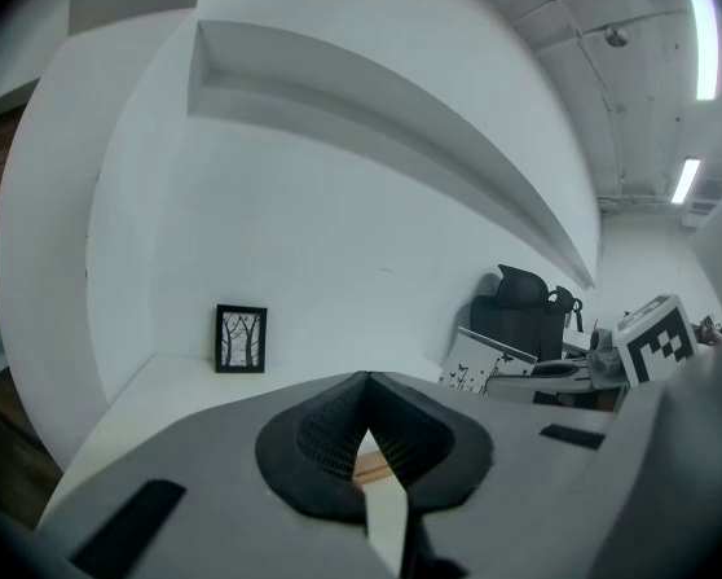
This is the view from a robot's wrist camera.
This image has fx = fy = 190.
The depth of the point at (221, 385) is 34 cm.
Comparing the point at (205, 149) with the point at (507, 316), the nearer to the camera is the point at (205, 149).
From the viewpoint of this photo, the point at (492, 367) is 18 cm away.
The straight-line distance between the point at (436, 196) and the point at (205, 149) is 65 cm.
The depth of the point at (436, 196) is 57 cm.
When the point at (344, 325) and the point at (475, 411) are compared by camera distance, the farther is the point at (344, 325).
